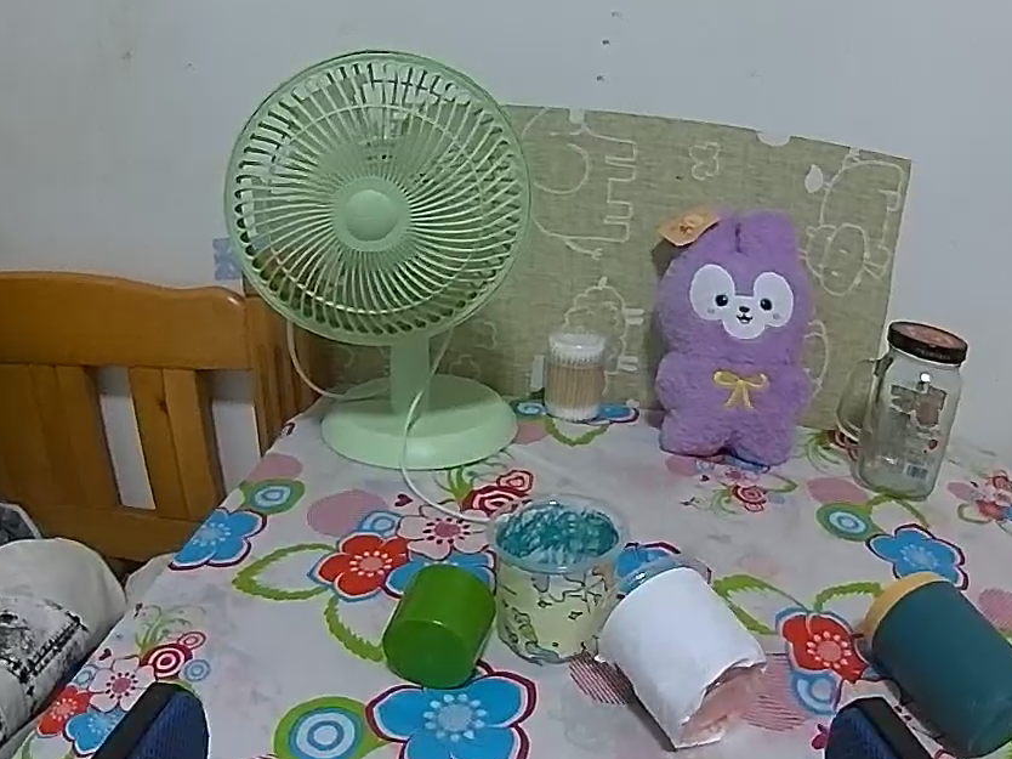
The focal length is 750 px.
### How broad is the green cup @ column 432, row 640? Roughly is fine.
Approximately 48 mm.

